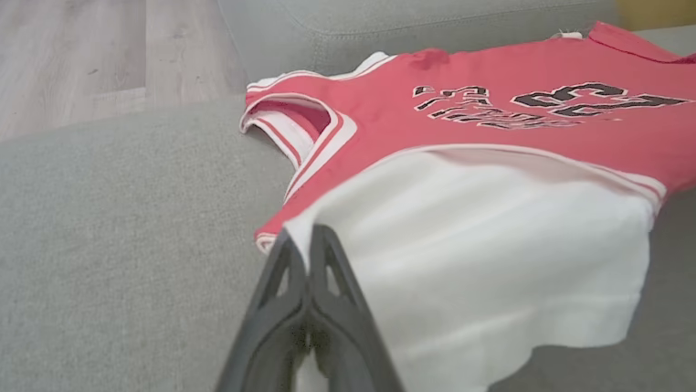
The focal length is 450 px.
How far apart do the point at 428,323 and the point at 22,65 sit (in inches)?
61.29

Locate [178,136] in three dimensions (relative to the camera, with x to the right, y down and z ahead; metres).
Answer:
(-0.135, -0.048, 0.346)

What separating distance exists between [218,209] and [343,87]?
0.521 feet

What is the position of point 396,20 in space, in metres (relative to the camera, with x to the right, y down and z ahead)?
(0.066, -0.241, 0.622)

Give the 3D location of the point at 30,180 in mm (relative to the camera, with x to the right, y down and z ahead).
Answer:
(-235, -12, 306)

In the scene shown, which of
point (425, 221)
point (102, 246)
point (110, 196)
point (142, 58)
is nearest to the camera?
point (425, 221)

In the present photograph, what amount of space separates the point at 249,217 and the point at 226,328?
7.5 centimetres

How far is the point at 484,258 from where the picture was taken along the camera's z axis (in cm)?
13.1

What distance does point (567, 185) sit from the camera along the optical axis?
0.159 m

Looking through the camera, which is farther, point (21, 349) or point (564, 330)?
point (21, 349)

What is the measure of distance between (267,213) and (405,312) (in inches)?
6.57

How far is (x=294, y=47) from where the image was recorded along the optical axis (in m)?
0.631

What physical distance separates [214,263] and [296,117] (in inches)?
5.43

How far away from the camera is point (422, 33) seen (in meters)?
0.628

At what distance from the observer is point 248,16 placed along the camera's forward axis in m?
0.811

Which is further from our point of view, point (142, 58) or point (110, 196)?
point (142, 58)

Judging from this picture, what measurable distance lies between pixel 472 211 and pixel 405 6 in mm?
561

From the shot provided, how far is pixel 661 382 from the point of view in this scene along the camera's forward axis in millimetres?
203

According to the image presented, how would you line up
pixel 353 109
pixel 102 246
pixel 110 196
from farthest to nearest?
pixel 353 109
pixel 110 196
pixel 102 246

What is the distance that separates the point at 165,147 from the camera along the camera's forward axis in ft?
1.088

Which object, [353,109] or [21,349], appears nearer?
[21,349]

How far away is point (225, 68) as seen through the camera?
4.037 feet

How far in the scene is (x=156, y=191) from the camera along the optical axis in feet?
0.946
